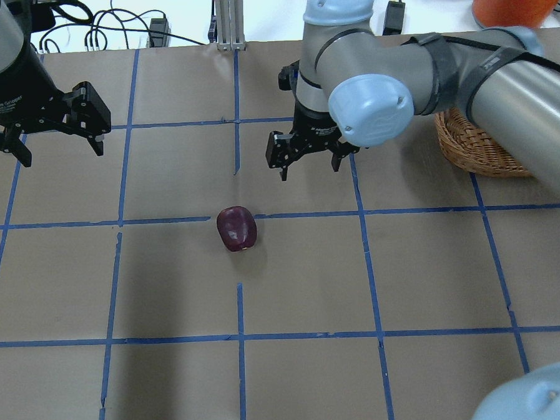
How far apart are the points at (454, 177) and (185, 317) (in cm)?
61.6
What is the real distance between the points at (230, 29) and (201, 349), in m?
0.715
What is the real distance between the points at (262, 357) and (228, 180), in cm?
36.5
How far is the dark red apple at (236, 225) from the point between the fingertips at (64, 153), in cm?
34.8
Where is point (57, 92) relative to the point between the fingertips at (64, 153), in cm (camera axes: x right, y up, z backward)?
2.9, 4.8, 9.8
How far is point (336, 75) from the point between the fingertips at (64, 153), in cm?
33.9
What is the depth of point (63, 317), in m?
0.821
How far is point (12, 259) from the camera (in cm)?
87.3
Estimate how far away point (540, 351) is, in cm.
74.9
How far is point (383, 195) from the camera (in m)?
0.886
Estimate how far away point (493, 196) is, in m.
0.869
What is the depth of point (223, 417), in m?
0.730
